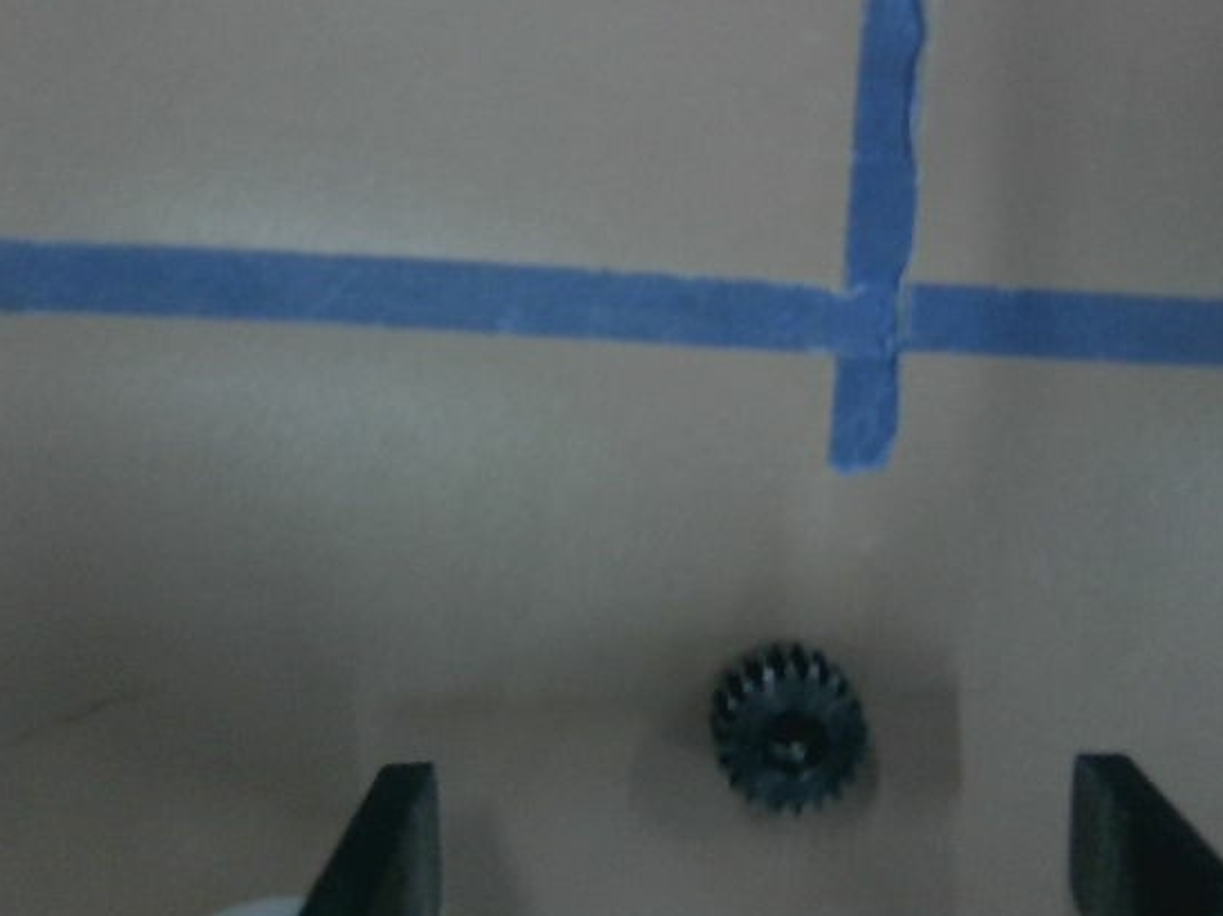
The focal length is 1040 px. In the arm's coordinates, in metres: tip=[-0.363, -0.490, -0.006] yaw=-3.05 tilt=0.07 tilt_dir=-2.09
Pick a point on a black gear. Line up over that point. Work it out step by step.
Black gear: at (787, 720)
Spot straight below the gripper: (747, 781)
Error right in the image ≈ 0.006 m
Error up in the image ≈ 0.012 m
Image right, in the arm's axes = (cos(yaw), sin(yaw)) = (cos(-3.05), sin(-3.05)) = (-0.996, -0.091)
Image up, in the arm's axes = (-sin(yaw), cos(yaw)) = (0.091, -0.996)
Move = error right * image right + error up * image up = 0.006 * (-0.996, -0.091) + 0.012 * (0.091, -0.996) = (-0.005, -0.012) m
Target = tip + move = (-0.363, -0.490) + (-0.005, -0.012) = (-0.368, -0.502) m
Distance to move = sqrt((-0.005)^2 + (-0.012)^2) = 0.013 m
Lined up before moving (within 0.02 m)? 0.013 < 0.02, so yes
